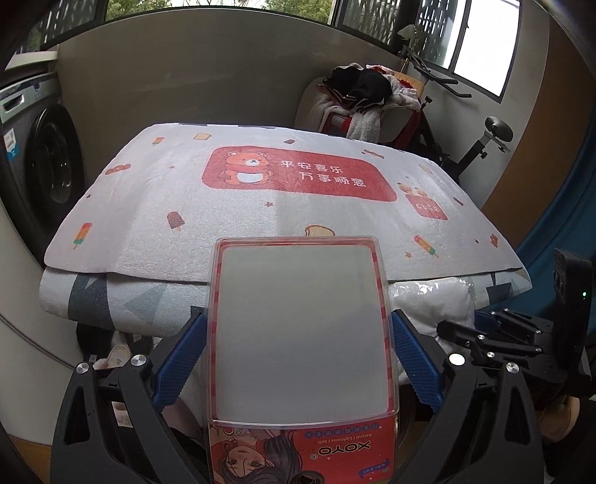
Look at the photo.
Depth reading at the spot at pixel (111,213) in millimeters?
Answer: Somewhere near 268 millimetres.
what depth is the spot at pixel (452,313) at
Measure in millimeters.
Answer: Somewhere near 178 millimetres.
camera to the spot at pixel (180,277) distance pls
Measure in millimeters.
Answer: Roughly 230 millimetres from the viewpoint.
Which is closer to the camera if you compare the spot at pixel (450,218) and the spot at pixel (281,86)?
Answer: The spot at pixel (450,218), it seems.
